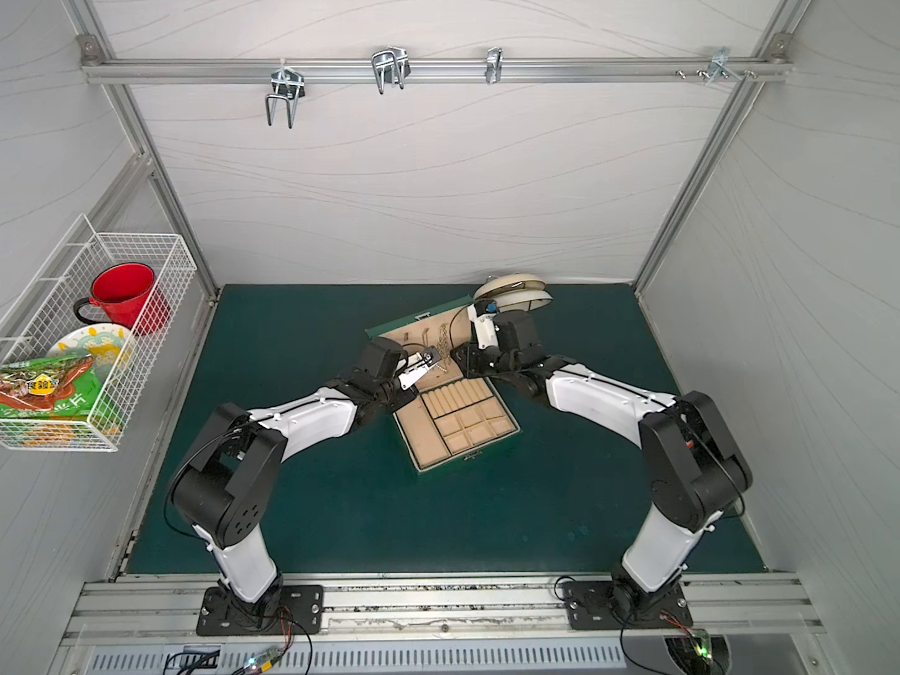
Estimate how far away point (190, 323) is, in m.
1.187
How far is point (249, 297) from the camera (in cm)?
122.5
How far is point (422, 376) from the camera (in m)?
0.842
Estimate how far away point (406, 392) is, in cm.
84.5
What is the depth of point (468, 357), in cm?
82.7
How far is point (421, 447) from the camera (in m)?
0.898
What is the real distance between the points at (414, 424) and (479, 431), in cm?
13.4
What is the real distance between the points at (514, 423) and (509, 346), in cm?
23.5
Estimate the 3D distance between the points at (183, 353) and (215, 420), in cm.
74.5
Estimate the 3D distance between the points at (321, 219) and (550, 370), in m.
0.673
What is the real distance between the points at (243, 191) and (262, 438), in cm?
73.3
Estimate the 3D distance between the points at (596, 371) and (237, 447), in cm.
49.2
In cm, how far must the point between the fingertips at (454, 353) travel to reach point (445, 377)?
7.5
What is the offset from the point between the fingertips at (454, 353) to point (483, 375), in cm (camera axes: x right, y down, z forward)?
4.5, 3.7, -8.4
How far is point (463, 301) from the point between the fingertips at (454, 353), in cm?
10.9
